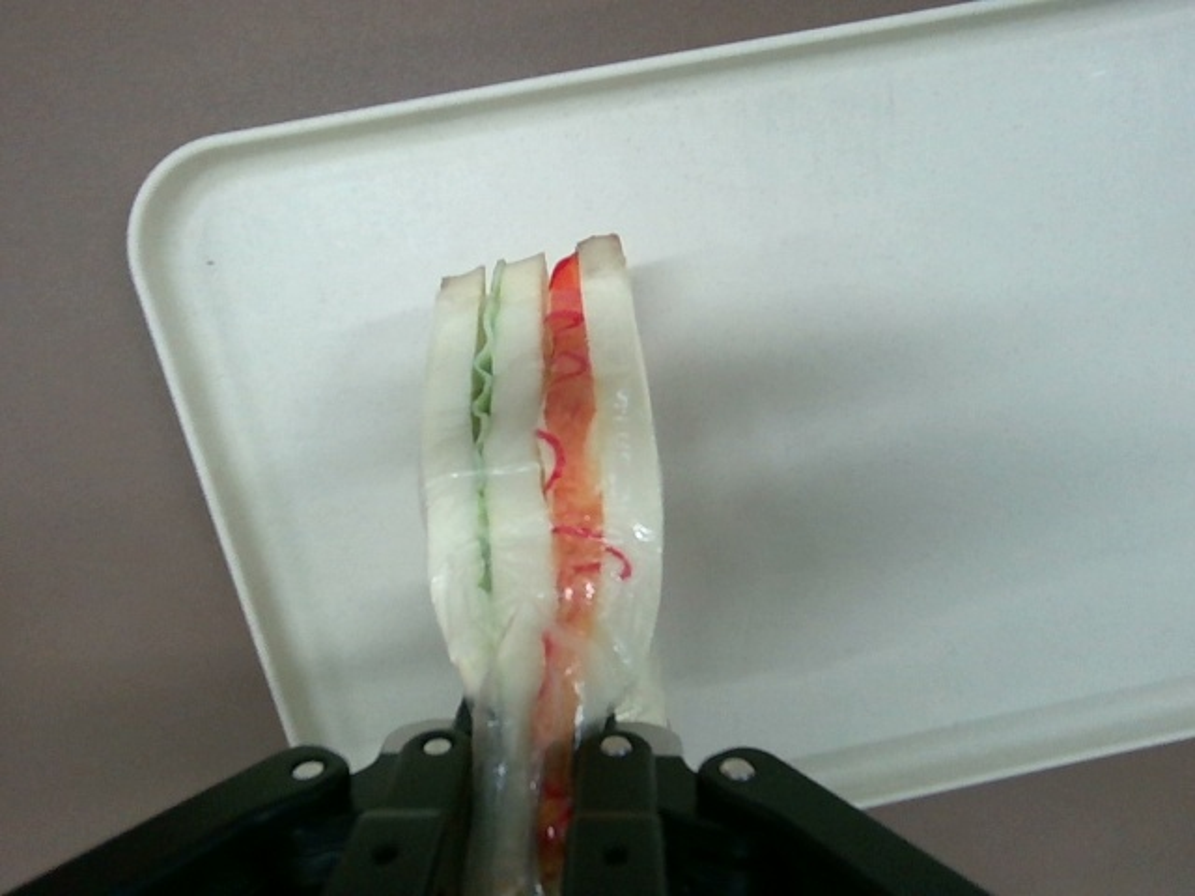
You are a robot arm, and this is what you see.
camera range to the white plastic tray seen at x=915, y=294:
23.8 cm
